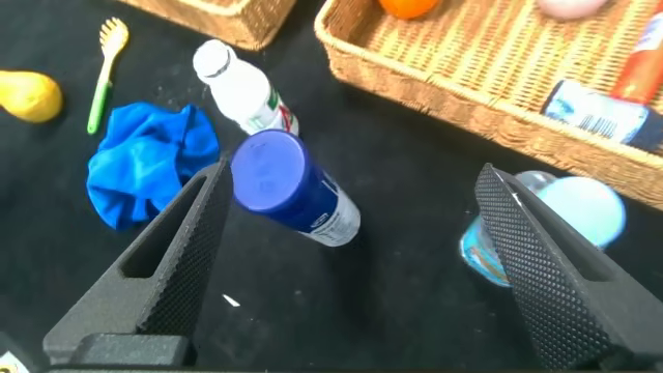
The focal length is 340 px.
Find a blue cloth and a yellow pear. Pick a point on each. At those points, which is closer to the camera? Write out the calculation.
Blue cloth: pixel (160, 144), depth ≈ 37.4 cm
Yellow pear: pixel (31, 93), depth ≈ 45.6 cm
Depths: 37.4 < 45.6
Answer: blue cloth
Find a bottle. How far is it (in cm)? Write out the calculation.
Location: (250, 103)
Edge pixels: (221, 110), (266, 77)
Size in the image = sqrt((266 - 221)^2 + (110 - 77)^2) = 56 px
Real size ≈ 4.9 cm
Distance = focal length * real size / size in the image = 340 * 4.9 / 56 = 29.8 cm
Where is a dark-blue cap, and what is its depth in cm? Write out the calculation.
Location: (270, 166)
Edge pixels: (266, 131), (276, 211)
Size in the image = sqrt((276 - 266)^2 + (211 - 131)^2) = 81 px
Real size ≈ 4.6 cm
Distance = focal length * real size / size in the image = 340 * 4.6 / 81 = 19.3 cm
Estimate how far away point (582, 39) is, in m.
0.325
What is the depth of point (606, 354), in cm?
6.7
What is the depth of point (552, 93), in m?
0.278
